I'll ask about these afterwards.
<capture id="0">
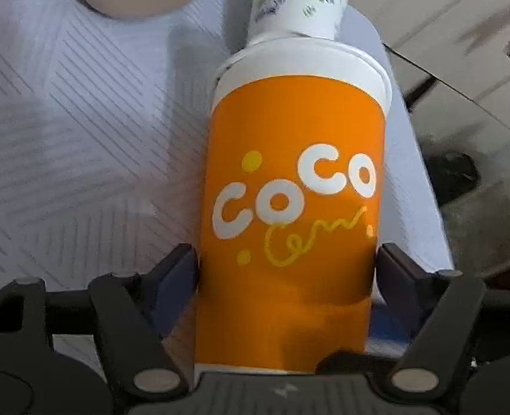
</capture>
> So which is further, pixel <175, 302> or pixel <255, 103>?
pixel <255, 103>
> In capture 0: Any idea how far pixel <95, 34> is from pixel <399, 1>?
63.5 cm
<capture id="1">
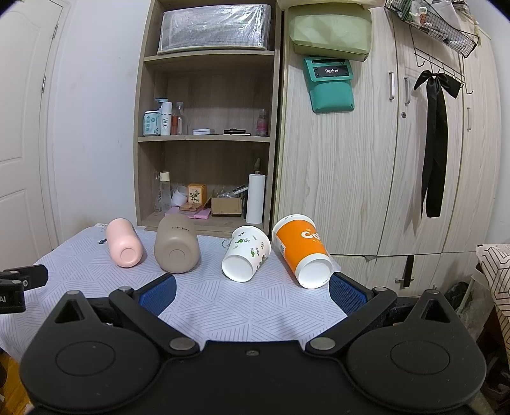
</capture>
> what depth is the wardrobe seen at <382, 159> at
66.1 cm
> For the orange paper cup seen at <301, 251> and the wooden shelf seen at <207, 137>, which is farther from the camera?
the wooden shelf
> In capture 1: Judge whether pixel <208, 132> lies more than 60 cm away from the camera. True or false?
true
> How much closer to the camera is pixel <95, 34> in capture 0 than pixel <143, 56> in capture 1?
43.0 cm
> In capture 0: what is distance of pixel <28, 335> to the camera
7.4 cm
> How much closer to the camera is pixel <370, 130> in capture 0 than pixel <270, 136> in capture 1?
56.5 cm
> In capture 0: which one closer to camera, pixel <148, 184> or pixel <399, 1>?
pixel <148, 184>
